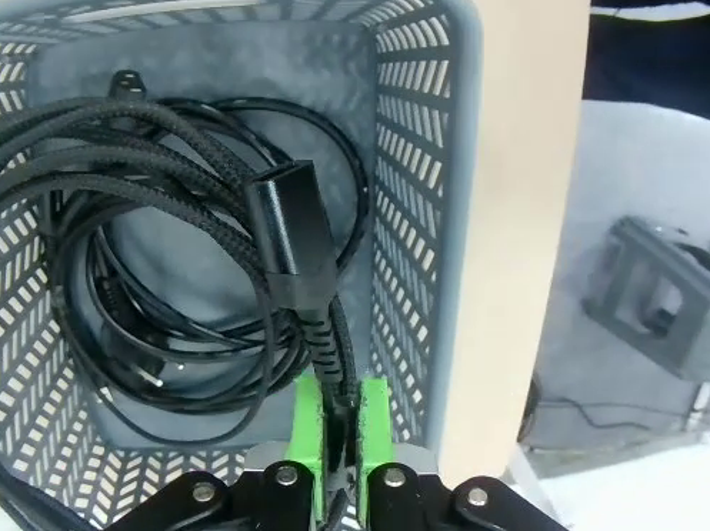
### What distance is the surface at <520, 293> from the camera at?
Maybe 34.5 centimeters.

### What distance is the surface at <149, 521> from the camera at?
Maybe 8.5 centimeters.

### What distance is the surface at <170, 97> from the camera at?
Maybe 25.8 centimeters.

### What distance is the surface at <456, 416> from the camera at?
Maybe 38.2 centimeters.

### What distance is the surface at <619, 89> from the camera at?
Maybe 73.2 centimeters.

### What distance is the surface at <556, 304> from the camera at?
Maybe 136.4 centimeters.

